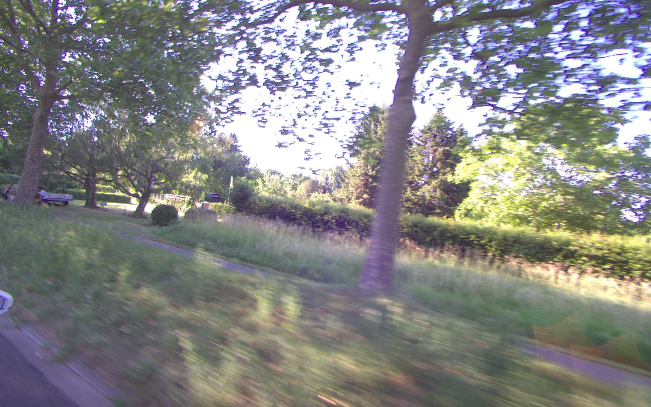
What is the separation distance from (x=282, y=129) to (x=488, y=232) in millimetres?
12307

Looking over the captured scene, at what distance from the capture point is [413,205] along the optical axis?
36.4 m

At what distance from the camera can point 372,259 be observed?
18.0ft

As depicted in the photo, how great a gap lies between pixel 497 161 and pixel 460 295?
1145cm

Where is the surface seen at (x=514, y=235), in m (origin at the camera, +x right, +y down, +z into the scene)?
(9.01, 1.05, 16.11)

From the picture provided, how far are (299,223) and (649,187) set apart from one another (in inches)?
790

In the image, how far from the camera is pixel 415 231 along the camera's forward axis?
18.8m

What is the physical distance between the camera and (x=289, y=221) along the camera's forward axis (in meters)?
23.8

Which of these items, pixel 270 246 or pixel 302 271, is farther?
pixel 270 246

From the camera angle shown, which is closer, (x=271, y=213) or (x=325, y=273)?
(x=325, y=273)

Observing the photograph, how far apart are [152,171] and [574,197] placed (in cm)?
2934

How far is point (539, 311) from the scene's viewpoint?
1032 centimetres

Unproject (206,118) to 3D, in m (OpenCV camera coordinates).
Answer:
(-5.69, -4.29, 15.87)

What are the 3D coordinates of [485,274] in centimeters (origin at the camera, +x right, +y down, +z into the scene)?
(716, 268, 1510)

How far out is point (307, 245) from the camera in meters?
17.8

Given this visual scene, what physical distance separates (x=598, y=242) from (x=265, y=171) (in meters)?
66.9

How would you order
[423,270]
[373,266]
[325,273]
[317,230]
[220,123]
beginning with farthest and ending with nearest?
[317,230] → [423,270] → [325,273] → [220,123] → [373,266]

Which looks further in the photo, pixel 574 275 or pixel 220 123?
pixel 574 275

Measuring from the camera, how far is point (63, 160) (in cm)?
2892

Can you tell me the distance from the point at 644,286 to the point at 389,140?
13.3 metres

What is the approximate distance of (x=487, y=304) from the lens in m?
10.4

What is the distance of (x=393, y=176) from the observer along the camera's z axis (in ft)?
18.4

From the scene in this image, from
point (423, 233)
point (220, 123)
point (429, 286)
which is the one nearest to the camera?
point (220, 123)
